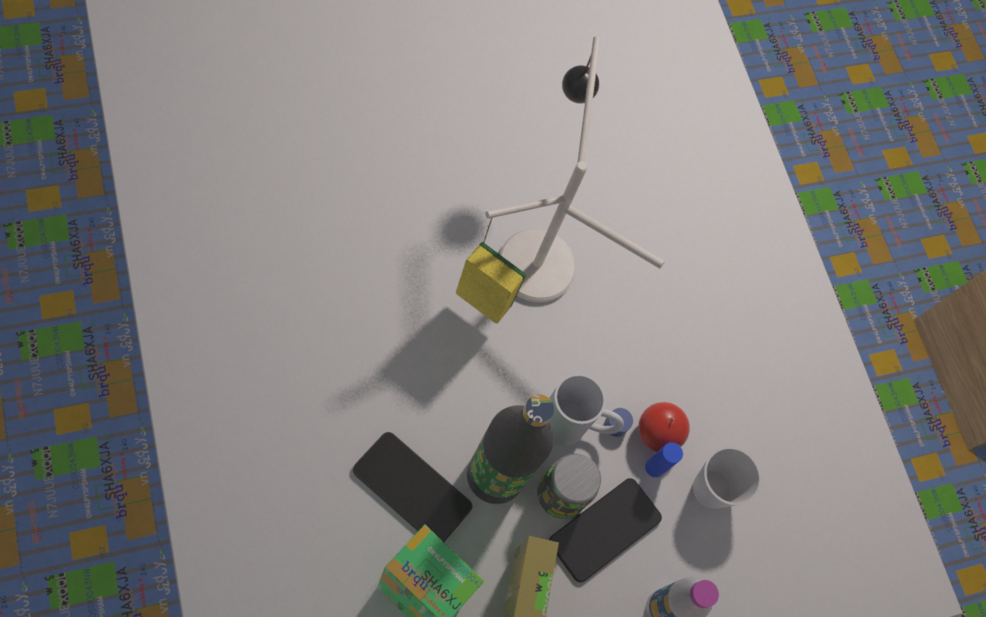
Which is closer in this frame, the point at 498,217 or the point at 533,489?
the point at 533,489

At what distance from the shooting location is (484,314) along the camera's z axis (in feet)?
4.588

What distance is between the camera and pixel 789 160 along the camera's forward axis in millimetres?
2665

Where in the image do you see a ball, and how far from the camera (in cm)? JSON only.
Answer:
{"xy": [578, 84], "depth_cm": 132.3}

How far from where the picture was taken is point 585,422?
4.286 feet

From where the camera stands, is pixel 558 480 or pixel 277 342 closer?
pixel 558 480

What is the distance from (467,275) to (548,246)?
13.6cm

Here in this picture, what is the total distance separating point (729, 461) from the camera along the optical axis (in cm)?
138.4

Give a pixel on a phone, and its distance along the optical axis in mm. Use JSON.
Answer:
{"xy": [412, 487], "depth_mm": 1343}

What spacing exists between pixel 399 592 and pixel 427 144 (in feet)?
2.155

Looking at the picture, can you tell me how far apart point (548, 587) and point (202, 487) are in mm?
443

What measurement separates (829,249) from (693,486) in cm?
135.9

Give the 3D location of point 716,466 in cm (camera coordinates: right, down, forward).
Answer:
(29.5, 21.0, 140.4)

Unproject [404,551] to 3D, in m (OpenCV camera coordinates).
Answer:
(-0.096, 0.264, 1.154)

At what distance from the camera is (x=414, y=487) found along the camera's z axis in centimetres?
134.4

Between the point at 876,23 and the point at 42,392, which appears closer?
the point at 42,392

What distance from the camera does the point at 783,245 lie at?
1.569 m

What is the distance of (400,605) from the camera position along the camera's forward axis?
1.262m

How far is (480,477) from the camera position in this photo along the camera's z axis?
129.2 centimetres
